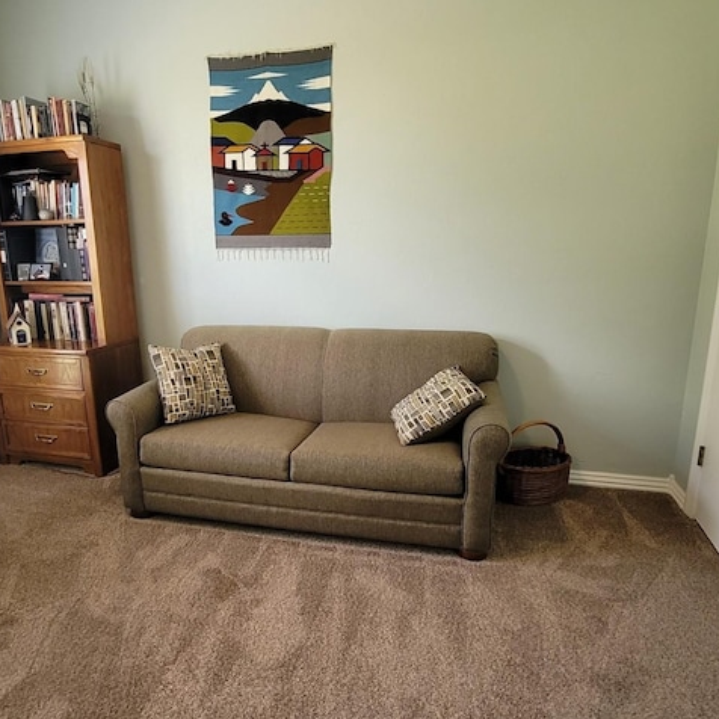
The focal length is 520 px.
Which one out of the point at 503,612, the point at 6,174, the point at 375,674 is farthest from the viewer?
the point at 6,174

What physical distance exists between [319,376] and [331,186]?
3.40 feet

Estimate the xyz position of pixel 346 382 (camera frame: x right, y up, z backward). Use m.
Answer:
(-0.07, -0.12, -2.72)

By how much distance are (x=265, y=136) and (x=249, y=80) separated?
0.31m

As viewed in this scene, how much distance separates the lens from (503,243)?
8.97ft

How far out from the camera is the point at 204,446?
2.34 meters

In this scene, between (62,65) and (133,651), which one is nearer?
(133,651)

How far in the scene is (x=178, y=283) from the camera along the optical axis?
3139mm

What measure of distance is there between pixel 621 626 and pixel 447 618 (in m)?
0.59

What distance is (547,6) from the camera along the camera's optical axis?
8.19 feet

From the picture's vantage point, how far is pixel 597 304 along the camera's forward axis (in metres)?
2.72

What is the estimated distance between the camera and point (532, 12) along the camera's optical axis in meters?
2.51

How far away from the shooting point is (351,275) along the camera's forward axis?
2917 millimetres

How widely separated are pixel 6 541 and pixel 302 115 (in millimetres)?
2550

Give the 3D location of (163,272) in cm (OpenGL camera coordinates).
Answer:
(-121, 54, -314)

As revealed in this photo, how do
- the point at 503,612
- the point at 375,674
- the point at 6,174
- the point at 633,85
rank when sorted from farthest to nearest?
1. the point at 6,174
2. the point at 633,85
3. the point at 503,612
4. the point at 375,674

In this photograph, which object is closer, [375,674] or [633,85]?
[375,674]

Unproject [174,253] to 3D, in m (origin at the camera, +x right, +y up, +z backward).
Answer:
(-1.13, 0.65, -3.10)

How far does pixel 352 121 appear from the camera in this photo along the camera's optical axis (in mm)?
2754

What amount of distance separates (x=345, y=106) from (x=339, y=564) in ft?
7.42

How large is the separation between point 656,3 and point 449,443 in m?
2.16

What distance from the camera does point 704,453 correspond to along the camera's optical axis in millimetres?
2497

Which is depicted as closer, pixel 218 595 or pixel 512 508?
pixel 218 595
